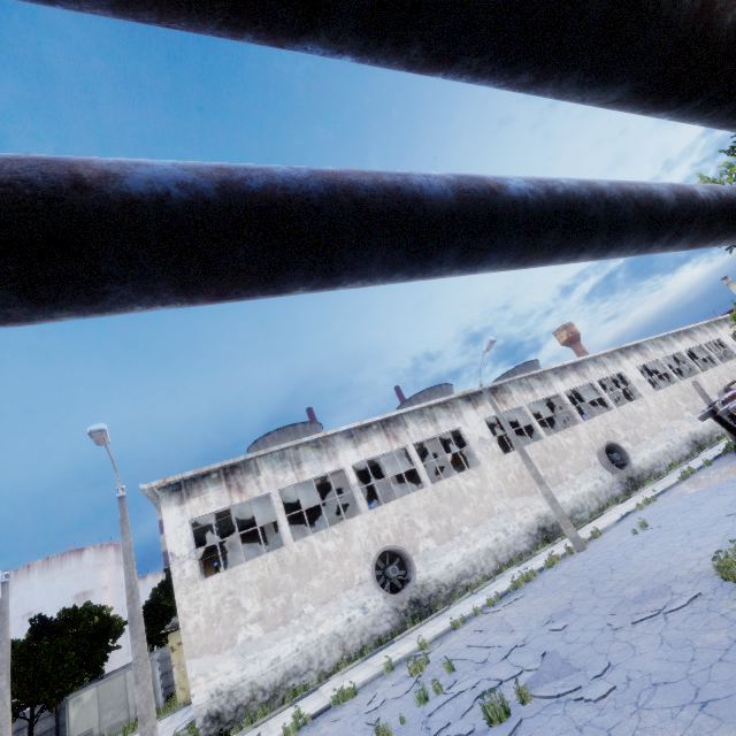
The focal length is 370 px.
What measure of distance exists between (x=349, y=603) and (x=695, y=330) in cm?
4395

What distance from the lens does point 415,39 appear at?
42.3 inches

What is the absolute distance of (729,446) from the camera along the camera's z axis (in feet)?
78.2

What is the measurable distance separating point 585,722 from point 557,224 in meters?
8.00

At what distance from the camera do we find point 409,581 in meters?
17.6

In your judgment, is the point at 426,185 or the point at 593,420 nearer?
the point at 426,185

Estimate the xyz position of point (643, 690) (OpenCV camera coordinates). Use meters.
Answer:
(4.58, 5.36, 6.11)

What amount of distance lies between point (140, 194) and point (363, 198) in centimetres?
88

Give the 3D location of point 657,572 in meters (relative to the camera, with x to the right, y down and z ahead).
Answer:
(8.25, 5.82, 10.50)

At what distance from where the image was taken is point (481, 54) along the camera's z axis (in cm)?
119

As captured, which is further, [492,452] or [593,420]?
[593,420]

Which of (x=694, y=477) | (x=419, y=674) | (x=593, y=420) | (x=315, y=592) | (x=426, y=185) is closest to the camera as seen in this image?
(x=426, y=185)

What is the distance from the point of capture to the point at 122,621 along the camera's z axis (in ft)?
113

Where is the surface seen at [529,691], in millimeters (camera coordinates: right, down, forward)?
(3336, 6684, 7598)

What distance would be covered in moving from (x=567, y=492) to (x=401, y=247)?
86.1ft

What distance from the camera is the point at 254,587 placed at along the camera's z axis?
16.1 m

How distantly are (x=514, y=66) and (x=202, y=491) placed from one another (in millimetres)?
19540

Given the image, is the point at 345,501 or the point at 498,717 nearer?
the point at 498,717

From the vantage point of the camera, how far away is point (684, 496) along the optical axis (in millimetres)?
17609

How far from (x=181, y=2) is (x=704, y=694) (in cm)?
910

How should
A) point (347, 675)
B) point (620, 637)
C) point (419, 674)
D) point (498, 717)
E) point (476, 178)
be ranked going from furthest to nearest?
point (347, 675) → point (419, 674) → point (620, 637) → point (498, 717) → point (476, 178)

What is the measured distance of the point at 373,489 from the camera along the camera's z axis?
35.6m

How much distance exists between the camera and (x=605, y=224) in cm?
248
